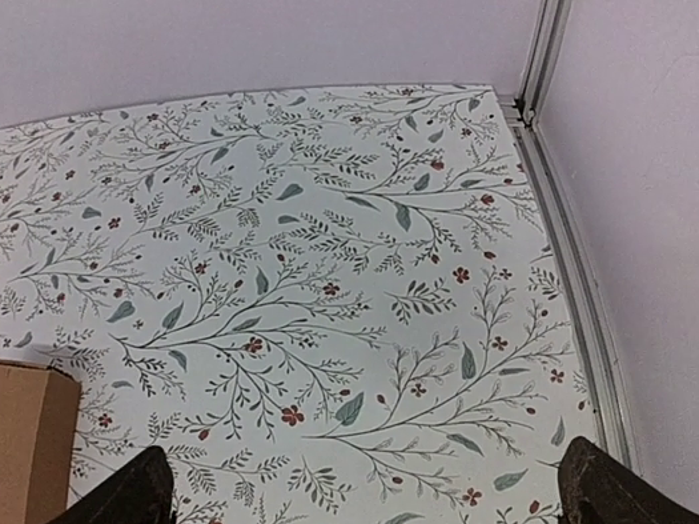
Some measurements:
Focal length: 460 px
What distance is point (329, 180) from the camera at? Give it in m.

Roughly 0.511 m

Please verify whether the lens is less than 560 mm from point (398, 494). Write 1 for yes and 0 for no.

1

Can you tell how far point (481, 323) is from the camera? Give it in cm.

Roughly 40.9 cm

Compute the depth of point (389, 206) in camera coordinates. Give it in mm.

Roughly 488 mm

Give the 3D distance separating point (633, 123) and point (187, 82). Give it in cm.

Roughly 57.7 cm

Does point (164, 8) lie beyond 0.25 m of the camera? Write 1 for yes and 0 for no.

1

